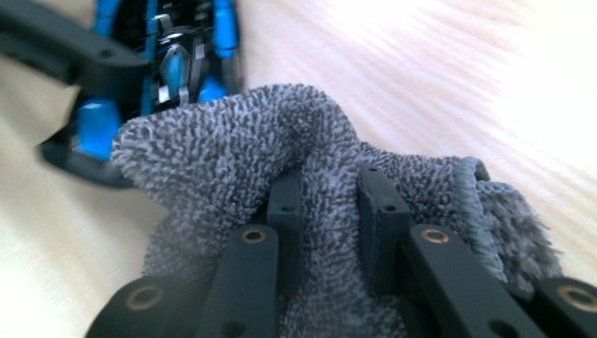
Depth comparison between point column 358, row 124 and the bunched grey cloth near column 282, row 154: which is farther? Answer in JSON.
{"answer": "point column 358, row 124"}
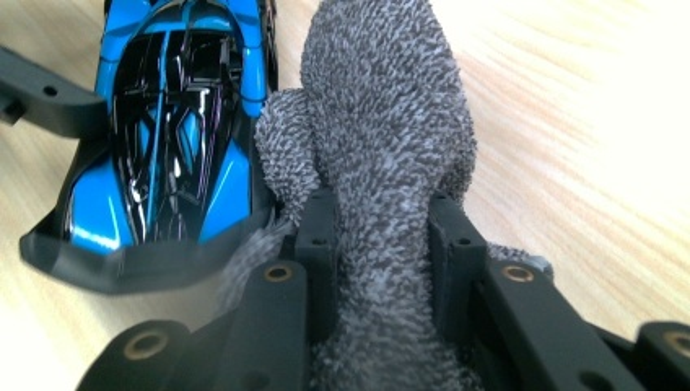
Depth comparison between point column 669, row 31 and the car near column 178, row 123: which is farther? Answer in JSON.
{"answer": "point column 669, row 31"}
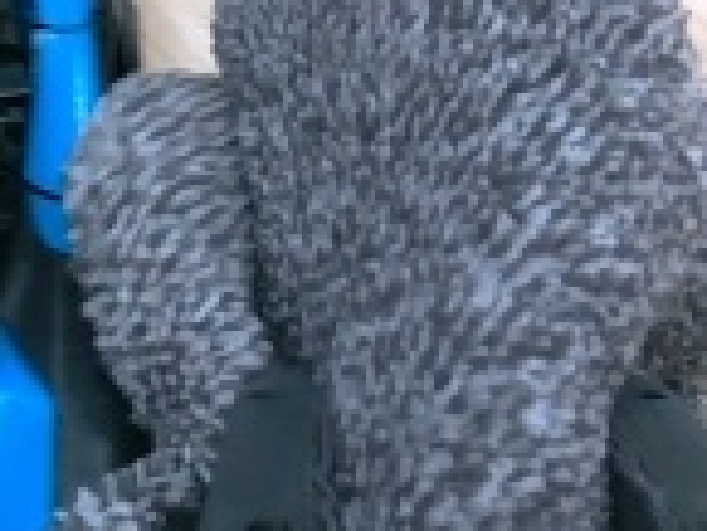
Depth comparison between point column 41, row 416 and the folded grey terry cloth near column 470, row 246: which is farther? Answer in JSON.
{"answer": "point column 41, row 416"}
